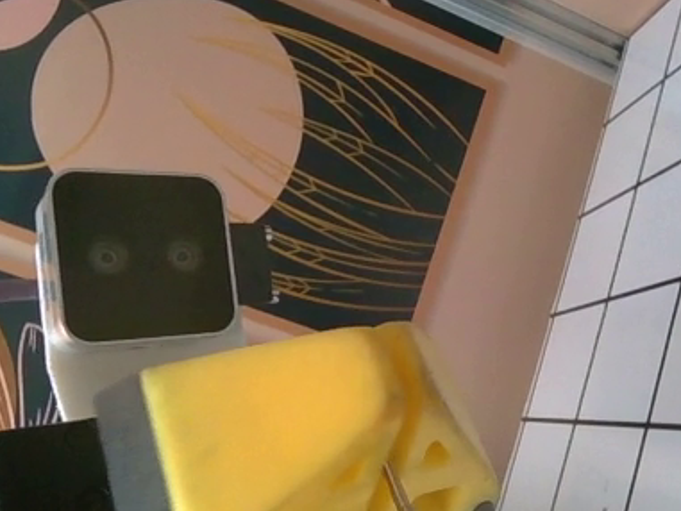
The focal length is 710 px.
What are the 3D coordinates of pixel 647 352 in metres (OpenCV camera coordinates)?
(0.206, 0.064, 0.450)

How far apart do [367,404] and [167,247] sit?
0.334ft

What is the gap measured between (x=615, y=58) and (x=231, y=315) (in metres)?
0.713

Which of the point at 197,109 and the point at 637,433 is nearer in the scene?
the point at 637,433

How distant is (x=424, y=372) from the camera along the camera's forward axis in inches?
3.89

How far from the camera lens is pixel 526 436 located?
59.5 cm

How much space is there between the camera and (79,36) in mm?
721

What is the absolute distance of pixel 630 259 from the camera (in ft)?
1.719

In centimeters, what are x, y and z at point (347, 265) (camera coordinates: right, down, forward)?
(0.9, 1.1, 71.3)

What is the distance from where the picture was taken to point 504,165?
2.469 feet

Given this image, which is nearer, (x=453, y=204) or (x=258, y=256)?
(x=258, y=256)

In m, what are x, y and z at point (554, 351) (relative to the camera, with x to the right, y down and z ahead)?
(0.189, 0.084, 0.602)

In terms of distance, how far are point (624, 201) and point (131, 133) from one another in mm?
460

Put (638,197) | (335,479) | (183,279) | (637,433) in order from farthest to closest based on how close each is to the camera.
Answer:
(638,197) → (637,433) → (183,279) → (335,479)

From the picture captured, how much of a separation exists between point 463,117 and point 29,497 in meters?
0.676

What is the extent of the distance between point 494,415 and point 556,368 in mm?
114

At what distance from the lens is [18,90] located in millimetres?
704

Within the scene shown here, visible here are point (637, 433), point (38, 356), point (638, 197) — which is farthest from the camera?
point (38, 356)

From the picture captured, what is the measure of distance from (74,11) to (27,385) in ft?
1.164

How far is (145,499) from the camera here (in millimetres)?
108

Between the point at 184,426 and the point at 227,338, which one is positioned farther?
the point at 227,338

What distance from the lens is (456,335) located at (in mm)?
703

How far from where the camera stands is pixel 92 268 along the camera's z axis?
0.174m
